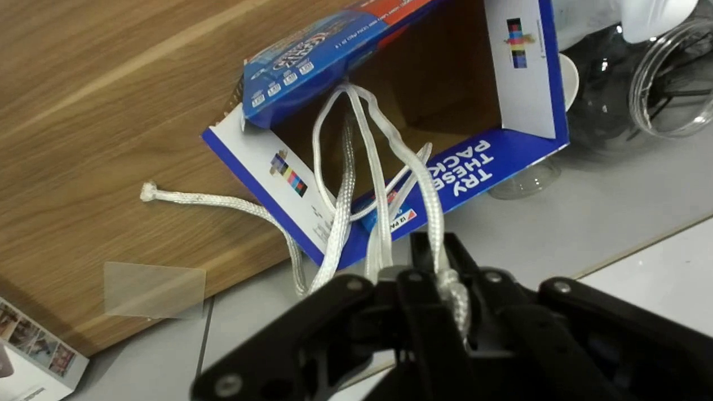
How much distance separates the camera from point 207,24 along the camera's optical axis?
0.473m

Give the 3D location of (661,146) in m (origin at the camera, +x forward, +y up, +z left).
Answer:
(0.529, 0.069, -0.391)

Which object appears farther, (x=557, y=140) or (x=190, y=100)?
(x=190, y=100)

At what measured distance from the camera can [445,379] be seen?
0.077m

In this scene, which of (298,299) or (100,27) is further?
(298,299)

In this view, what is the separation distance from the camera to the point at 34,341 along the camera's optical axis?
571mm

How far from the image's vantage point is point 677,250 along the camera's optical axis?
1.305 ft

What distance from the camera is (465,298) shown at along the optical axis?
0.132m

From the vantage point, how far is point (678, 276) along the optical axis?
0.376 meters

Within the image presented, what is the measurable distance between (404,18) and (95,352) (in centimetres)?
65.7

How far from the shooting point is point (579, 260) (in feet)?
1.433

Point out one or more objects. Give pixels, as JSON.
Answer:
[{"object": "looped white rope", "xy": [432, 205]}]

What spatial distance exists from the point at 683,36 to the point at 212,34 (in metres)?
0.524

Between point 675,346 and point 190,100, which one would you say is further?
point 190,100

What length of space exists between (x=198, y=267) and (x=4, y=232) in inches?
9.38

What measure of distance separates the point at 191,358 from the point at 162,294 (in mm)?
106

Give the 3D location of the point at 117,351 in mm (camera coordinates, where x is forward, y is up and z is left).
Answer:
(652, -238, 377)

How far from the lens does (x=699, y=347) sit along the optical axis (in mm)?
95
